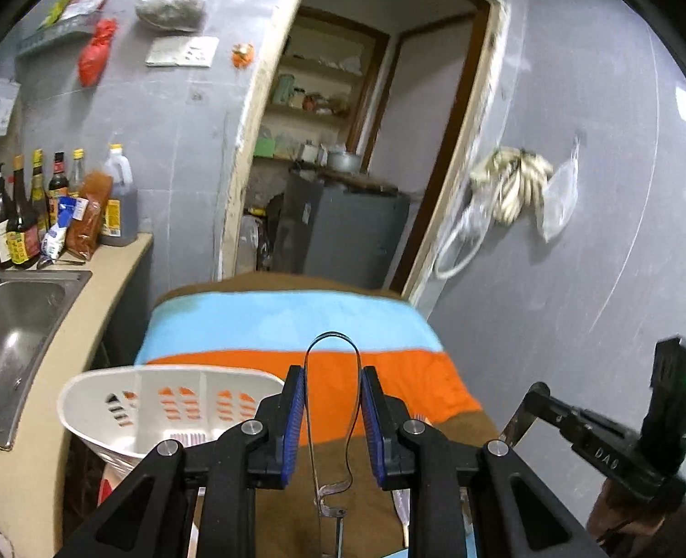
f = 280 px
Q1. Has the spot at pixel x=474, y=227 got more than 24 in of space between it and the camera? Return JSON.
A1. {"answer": true}

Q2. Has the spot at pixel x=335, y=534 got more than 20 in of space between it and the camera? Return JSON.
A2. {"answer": false}

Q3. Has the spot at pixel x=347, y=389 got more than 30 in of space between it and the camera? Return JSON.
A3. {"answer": false}

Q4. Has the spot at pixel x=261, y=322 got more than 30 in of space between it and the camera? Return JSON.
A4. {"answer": false}

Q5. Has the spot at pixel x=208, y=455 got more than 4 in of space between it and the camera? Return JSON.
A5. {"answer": false}

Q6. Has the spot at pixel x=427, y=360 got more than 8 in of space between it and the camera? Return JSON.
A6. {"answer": true}

